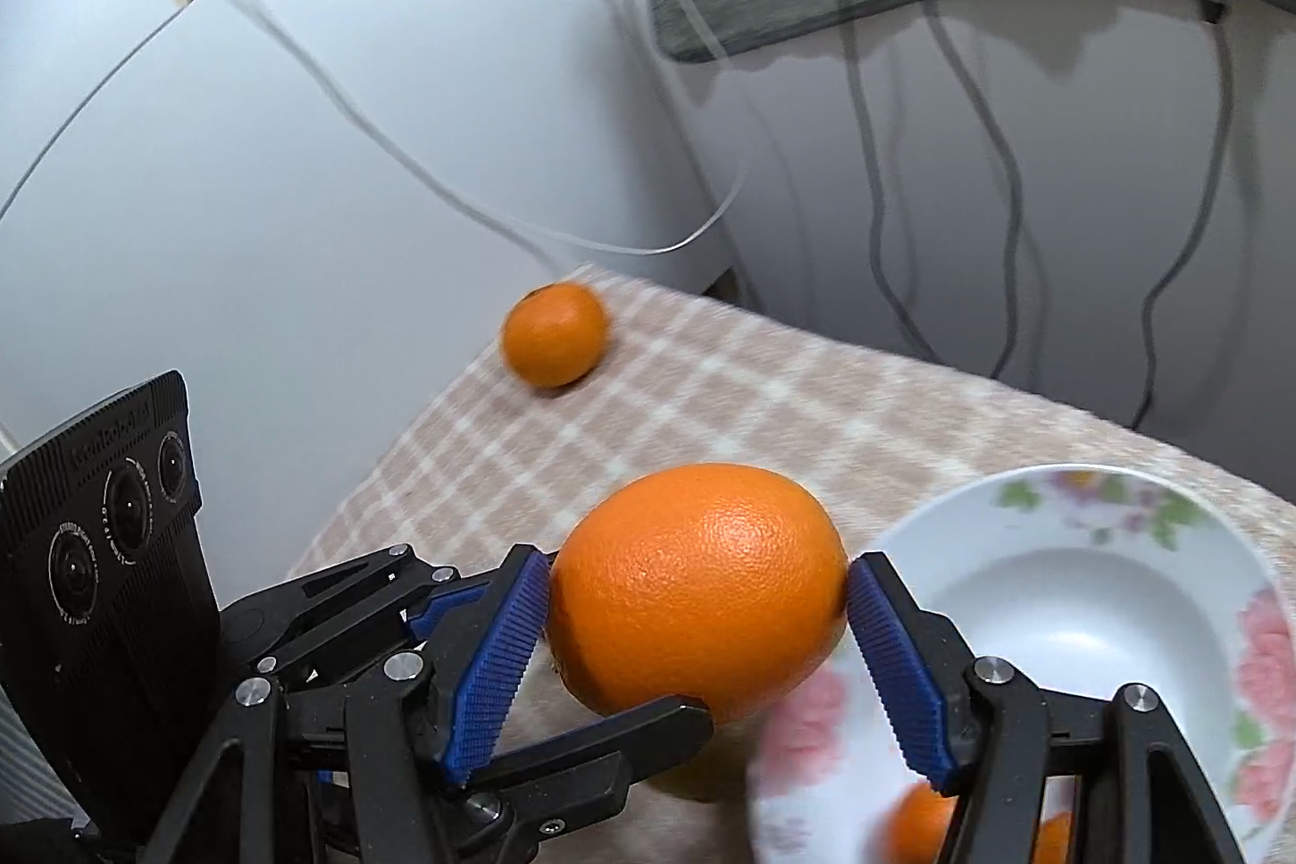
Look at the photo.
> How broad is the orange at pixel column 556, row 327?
roughly 7.1 centimetres
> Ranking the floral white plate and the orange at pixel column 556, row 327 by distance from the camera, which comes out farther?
The orange.
